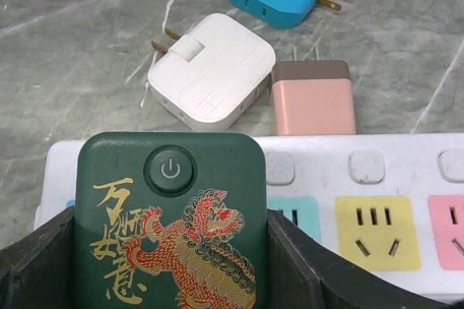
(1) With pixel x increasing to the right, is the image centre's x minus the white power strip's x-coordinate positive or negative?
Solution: Negative.
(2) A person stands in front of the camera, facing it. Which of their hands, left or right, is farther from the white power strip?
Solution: Right.
